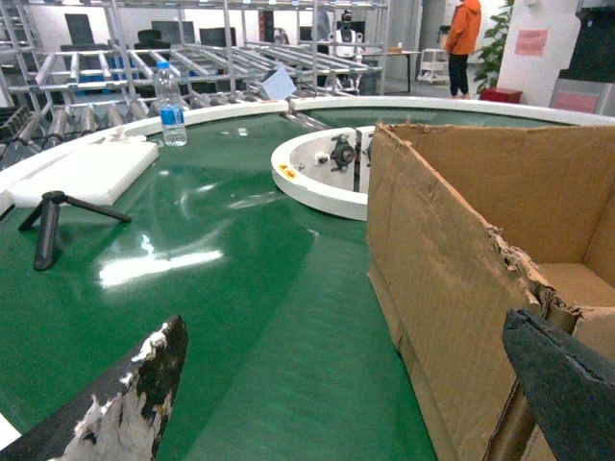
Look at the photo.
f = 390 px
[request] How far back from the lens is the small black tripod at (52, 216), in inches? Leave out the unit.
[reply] 23.4
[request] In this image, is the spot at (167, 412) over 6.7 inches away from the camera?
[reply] No.
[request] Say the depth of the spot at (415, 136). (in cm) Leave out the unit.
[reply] 43.5
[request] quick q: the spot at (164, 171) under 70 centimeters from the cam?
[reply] No.
